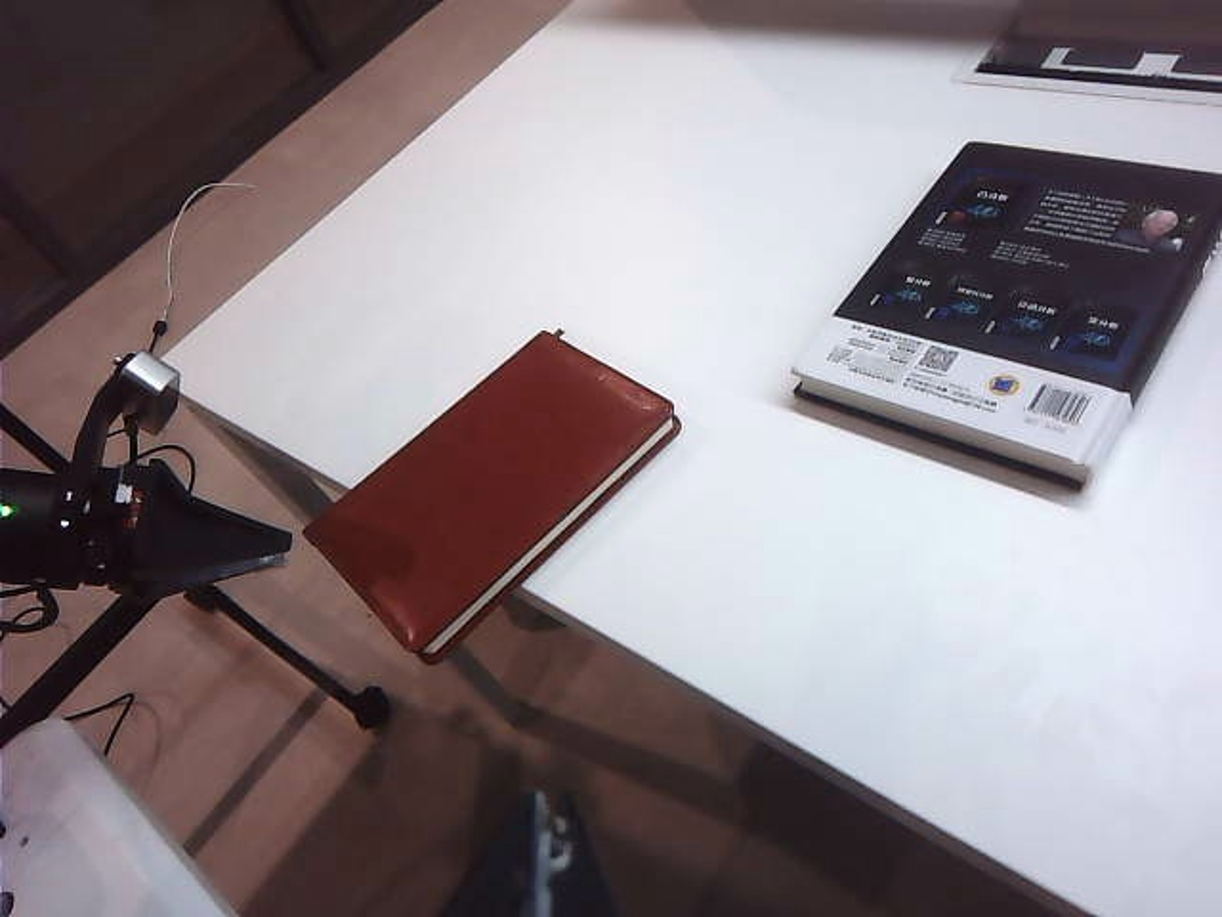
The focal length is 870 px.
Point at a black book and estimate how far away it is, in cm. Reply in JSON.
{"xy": [1022, 287], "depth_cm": 52.6}
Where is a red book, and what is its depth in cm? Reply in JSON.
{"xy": [501, 490], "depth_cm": 54.7}
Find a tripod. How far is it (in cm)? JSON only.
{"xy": [298, 660], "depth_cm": 138.5}
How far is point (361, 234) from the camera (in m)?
0.843
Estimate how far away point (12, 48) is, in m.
2.338
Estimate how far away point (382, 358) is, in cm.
71.0
